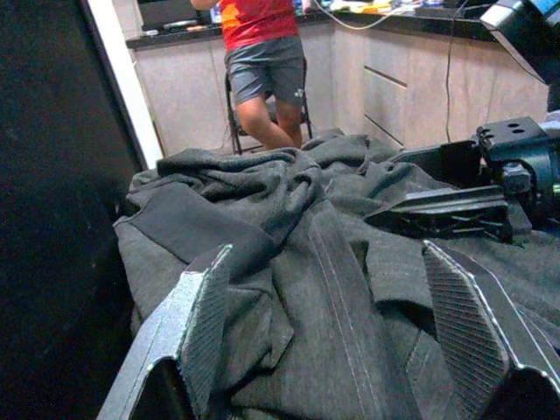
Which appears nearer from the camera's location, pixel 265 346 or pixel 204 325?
pixel 204 325

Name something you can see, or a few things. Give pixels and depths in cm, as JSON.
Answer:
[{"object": "person", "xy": [263, 62], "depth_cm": 114.1}]

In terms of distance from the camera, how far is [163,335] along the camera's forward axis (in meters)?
0.073

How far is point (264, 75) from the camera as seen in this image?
115.9cm

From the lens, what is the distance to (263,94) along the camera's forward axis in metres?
1.170

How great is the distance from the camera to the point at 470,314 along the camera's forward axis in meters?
0.081

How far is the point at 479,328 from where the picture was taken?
0.077 meters

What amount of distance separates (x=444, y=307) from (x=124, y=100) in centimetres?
99.2

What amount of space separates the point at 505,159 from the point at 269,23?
109.9cm

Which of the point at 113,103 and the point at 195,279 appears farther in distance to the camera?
the point at 113,103

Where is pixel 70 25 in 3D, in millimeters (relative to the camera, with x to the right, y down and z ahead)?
(-466, -397, 773)

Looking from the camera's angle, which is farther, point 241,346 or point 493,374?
point 241,346

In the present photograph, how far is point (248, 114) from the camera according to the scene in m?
1.151

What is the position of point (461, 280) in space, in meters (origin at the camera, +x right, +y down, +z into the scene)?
(0.042, 0.017, 0.086)

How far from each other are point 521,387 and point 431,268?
0.137 feet

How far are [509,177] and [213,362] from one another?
172 millimetres

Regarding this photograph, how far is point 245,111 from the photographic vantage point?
1152 mm

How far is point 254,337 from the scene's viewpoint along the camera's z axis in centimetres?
13.7
